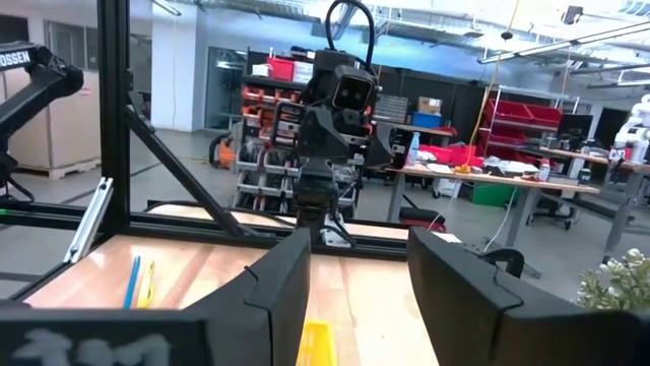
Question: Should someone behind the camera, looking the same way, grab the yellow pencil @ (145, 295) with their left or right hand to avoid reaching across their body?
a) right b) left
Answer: b

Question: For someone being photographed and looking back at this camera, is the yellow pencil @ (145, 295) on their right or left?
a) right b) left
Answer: a

